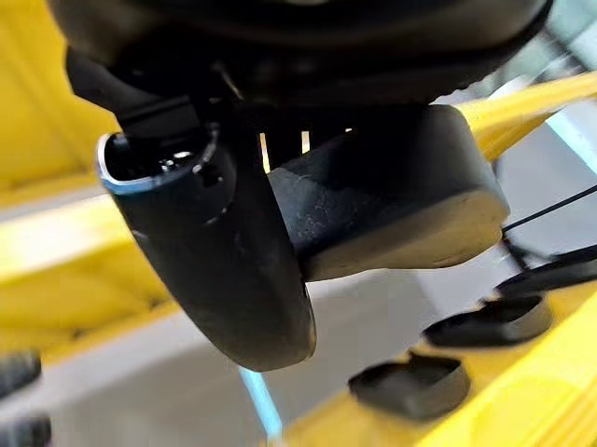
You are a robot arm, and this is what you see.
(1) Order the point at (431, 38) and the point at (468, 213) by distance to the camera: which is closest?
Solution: The point at (431, 38).
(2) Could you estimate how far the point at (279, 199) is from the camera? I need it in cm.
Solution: Approx. 9cm.
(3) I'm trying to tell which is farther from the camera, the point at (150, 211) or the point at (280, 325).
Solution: The point at (280, 325).
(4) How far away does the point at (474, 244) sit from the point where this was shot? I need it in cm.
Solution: Approx. 9cm.
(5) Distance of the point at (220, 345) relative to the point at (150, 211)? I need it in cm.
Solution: Approx. 4cm.
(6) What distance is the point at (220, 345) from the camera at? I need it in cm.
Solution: Approx. 8cm.
